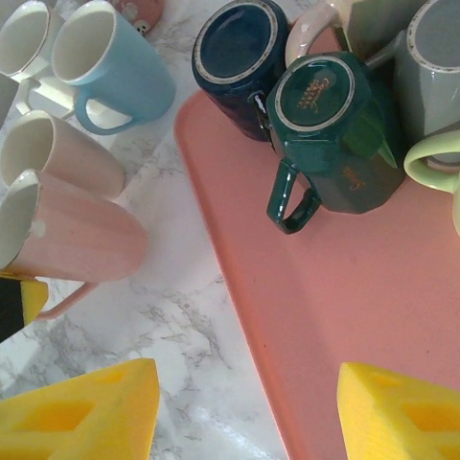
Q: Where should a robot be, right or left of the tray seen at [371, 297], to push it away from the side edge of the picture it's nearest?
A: right
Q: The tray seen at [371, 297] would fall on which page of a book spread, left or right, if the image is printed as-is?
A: right
